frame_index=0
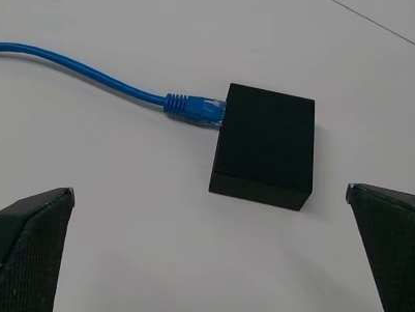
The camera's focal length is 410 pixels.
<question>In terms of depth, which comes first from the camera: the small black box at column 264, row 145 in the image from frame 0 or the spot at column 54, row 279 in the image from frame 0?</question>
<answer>The spot at column 54, row 279 in the image from frame 0.</answer>
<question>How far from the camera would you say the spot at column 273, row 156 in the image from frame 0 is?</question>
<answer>Approximately 17.1 cm.</answer>
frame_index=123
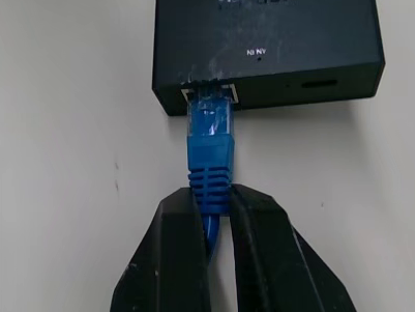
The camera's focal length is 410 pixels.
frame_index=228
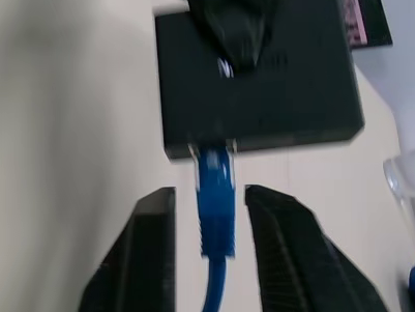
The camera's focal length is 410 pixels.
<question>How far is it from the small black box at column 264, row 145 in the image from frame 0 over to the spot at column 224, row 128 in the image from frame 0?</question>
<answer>Approximately 1.8 cm.</answer>
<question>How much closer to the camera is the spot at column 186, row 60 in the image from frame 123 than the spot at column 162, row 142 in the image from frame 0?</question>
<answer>9.2 cm.</answer>
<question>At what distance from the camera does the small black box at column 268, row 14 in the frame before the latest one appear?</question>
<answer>Approximately 9.8 cm.</answer>
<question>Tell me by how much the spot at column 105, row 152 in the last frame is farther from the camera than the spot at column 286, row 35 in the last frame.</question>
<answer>Approximately 9.3 cm.</answer>
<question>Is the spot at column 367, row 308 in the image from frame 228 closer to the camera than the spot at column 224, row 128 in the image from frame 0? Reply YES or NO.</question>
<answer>YES.</answer>
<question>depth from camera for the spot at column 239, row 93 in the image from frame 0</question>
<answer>Approximately 18.6 cm.</answer>
